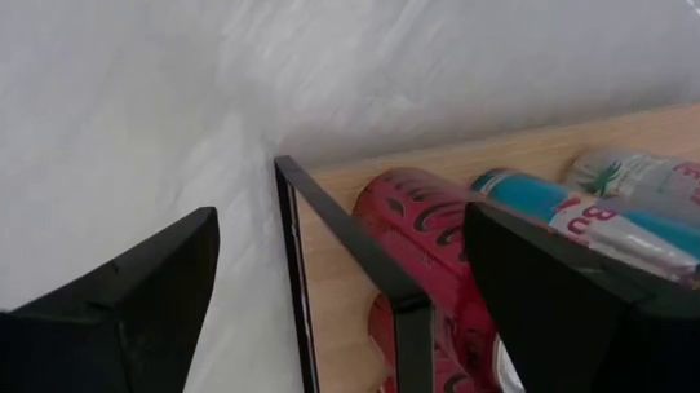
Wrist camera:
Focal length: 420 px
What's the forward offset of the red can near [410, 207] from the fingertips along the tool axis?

About 3.3 in

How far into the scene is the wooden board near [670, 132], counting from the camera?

About 11.5 in

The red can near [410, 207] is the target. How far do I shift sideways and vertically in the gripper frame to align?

Right by 1.6 in, down by 1.4 in

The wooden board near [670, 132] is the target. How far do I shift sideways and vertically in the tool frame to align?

Right by 9.9 in, down by 1.1 in

